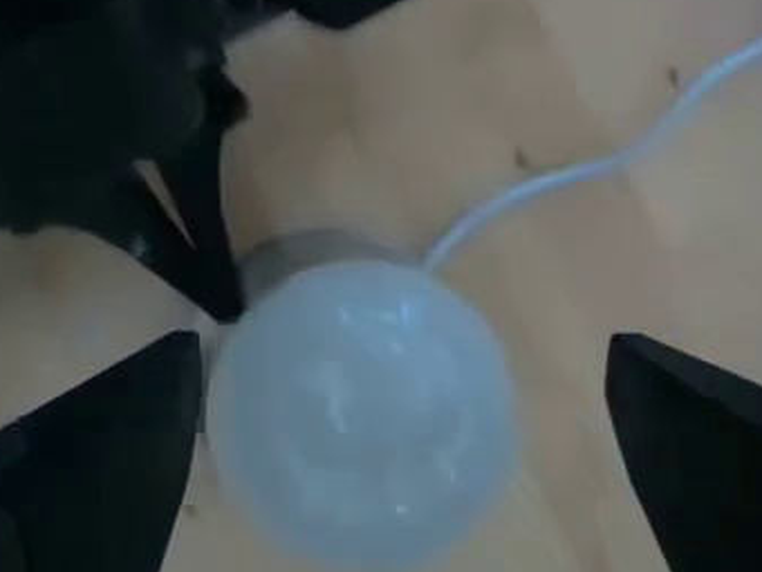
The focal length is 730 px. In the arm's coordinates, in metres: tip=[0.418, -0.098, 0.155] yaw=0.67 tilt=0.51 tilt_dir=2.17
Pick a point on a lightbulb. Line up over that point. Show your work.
Lightbulb: pixel (361, 436)
Where the gripper would land: (382, 348)
Offset right in the image ~ -0.004 m
Offset up in the image ~ -0.016 m
Image right, in the arm's axes = (cos(yaw), sin(yaw)) = (cos(0.67), sin(0.67)) = (0.784, 0.621)
Image up, in the arm's axes = (-sin(yaw), cos(yaw)) = (-0.621, 0.784)
Move = offset right * image right + offset up * image up = -0.004 * (0.784, 0.621) + (-0.016) * (-0.621, 0.784) = (0.007, -0.015) m
Goal = tip + move = (0.418, -0.098) + (0.007, -0.015) = (0.425, -0.113) m
Length of the move = sqrt(0.007**2 + (-0.015)**2) = 0.017 m
Lined up before the move (within 0.02 m)? 0.017 < 0.02, so yes
